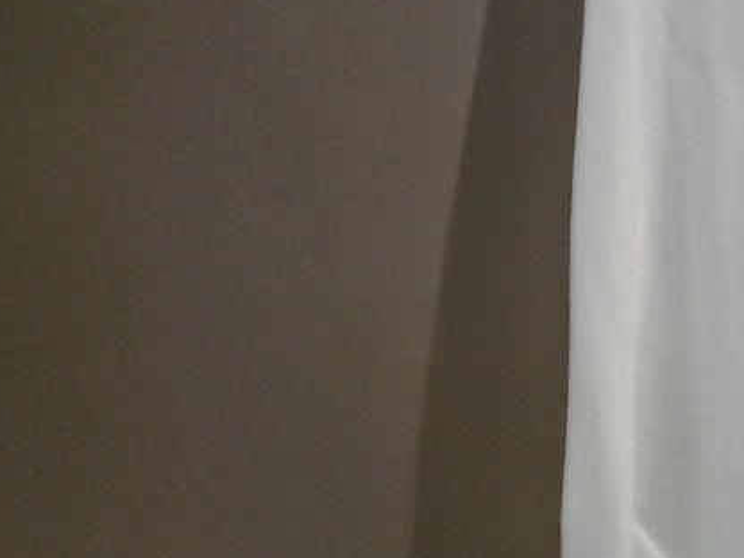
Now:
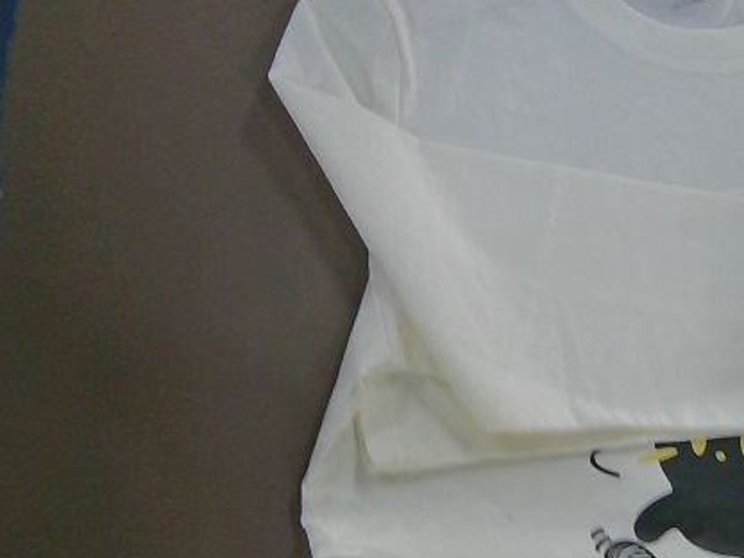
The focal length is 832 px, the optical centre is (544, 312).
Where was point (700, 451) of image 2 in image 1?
out of view
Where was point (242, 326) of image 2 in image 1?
out of view
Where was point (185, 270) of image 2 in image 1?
out of view
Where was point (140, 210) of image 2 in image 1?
out of view
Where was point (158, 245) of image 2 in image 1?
out of view
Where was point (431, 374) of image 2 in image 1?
out of view
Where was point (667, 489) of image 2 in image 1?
out of view
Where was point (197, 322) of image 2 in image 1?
out of view
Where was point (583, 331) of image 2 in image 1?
out of view
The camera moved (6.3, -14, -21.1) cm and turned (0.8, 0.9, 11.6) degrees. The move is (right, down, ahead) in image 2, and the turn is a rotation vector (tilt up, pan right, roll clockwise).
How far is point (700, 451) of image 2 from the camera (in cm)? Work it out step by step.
Same point in image 1: out of view, so can't triangulate
Estimated depth ~ 41.7 cm
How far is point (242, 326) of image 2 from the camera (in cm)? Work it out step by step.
Same point in image 1: out of view, so can't triangulate
Estimated depth ~ 40.6 cm
